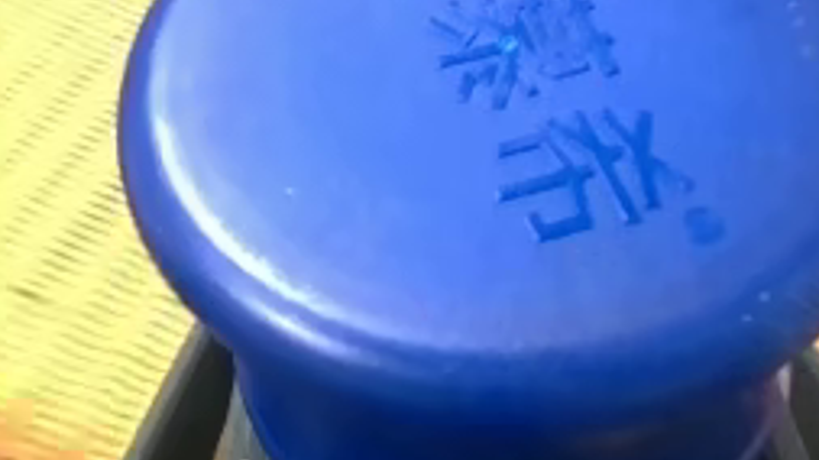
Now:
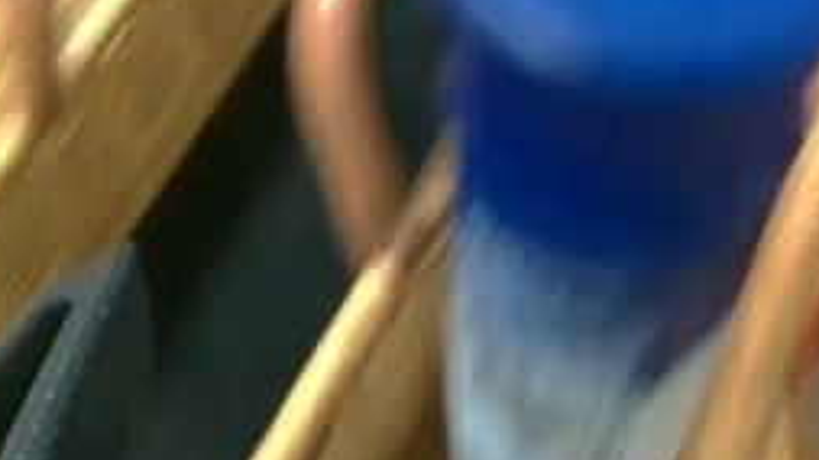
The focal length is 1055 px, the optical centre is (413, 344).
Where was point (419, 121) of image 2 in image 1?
hidden
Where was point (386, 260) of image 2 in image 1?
hidden
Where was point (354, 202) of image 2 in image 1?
hidden
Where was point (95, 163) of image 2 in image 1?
hidden
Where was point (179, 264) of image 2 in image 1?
hidden
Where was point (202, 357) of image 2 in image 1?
out of view
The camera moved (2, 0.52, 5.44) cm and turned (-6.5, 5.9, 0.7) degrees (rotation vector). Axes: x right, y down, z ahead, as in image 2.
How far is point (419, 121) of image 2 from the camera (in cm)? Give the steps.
Match in image 1: hidden, so can't triangulate
Depth by eye: about 31.7 cm
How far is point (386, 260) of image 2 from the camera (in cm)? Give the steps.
Match in image 1: hidden, so can't triangulate
Depth by eye: about 22.0 cm
